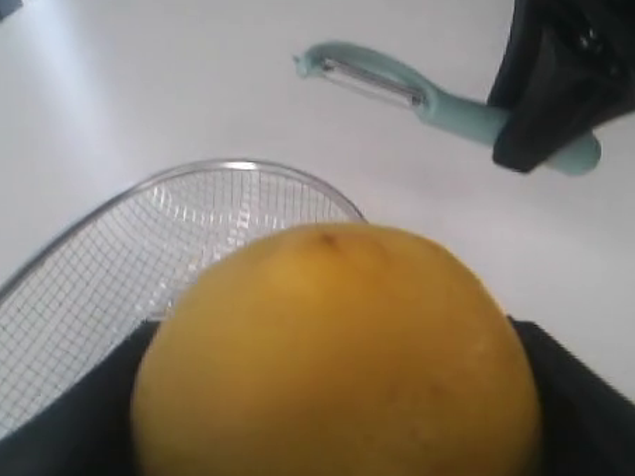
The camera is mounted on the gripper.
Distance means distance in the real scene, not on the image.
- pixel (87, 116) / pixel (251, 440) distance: 61 cm
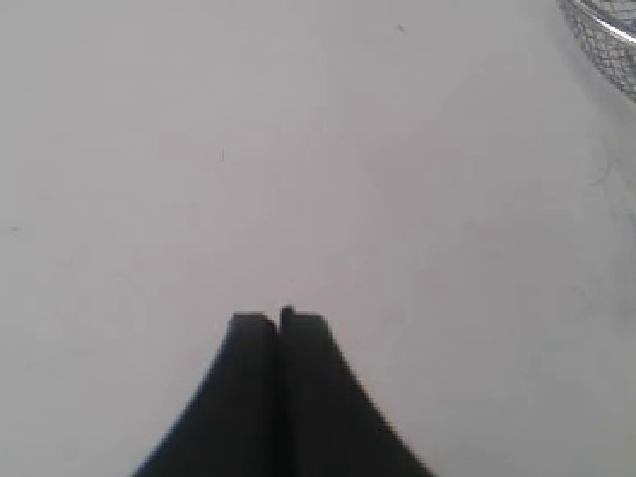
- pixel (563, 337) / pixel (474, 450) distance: 5 cm
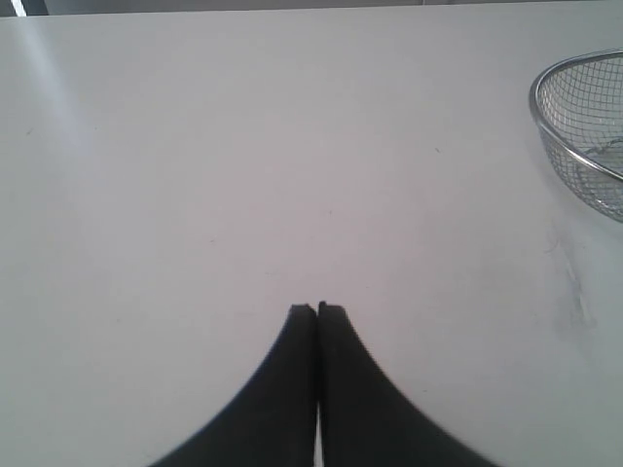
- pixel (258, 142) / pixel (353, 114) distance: 10 cm
